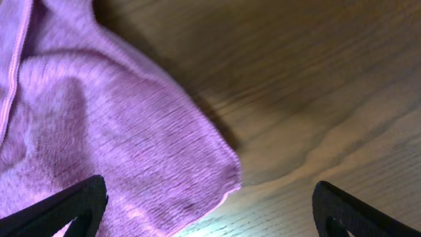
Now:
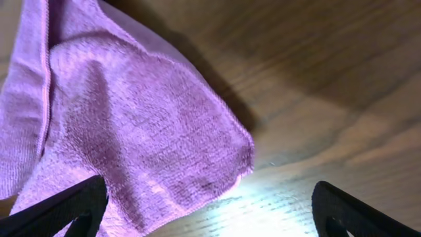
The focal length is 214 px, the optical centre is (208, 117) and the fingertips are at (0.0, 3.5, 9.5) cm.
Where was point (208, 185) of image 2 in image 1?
[190, 207]
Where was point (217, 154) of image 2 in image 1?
[200, 174]
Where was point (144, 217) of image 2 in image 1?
out of view
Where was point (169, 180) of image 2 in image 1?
[149, 202]
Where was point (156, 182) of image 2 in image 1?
[135, 205]
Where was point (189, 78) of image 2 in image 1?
[177, 100]
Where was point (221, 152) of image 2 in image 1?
[204, 172]
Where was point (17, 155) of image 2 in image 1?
out of view
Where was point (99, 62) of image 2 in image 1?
[79, 79]
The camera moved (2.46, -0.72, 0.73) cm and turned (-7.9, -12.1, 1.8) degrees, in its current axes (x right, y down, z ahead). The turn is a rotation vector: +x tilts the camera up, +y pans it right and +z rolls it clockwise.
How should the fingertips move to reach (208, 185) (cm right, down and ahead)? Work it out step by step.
Same point in image 1: (190, 207)
Lens distortion: small
With the camera's turn undone = (190, 207) rotated by (7.9, 12.1, -1.8) degrees = (238, 174)
Parallax in x = 238 - 208 = 30 px
Pixels from centre = 238 - 208 = 30 px
Depth = (focal length · move right - pixels from centre · move ahead) / parallax = (214 · 2.46 - 30 · 0.73) / 30 = (526.44 - 21.9) / 30 = 504.54 / 30 = 16.8 cm
Right of the camera = (x - centre x) · depth / focal length = (208 - 208) · 16.8 / 214 = 0.0 cm
Down from the camera = (y - centre y) · depth / focal length = (185 - 117) · 16.8 / 214 = 5.3 cm
From the fingertips = (right, down, depth) - fingertips = (0.0, 5.3, 16.8) - (0.0, 3.5, 9.5) = (0.0, 1.8, 7.3) cm
Would closing now pinch that exact spot? no
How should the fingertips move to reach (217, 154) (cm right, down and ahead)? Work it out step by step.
Same point in image 1: (200, 174)
Lens distortion: small
With the camera's turn undone = (200, 174) rotated by (7.9, 12.1, -1.8) degrees = (247, 143)
Parallax in x = 247 - 217 = 30 px
Pixels from centre = 247 - 208 = 39 px
Depth = (focal length · move right - pixels from centre · move ahead) / parallax = (214 · 2.46 - 39 · 0.73) / 30 = (526.44 - 28.47) / 30 = 497.97 / 30 = 16.6 cm
Right of the camera = (x - centre x) · depth / focal length = (217 - 208) · 16.6 / 214 = 0.7 cm
Down from the camera = (y - centre y) · depth / focal length = (154 - 117) · 16.6 / 214 = 2.9 cm
From the fingertips = (right, down, depth) - fingertips = (0.7, 2.9, 16.6) - (0.0, 3.5, 9.5) = (0.7, -0.6, 7.1) cm
Would closing now pinch that exact spot? no
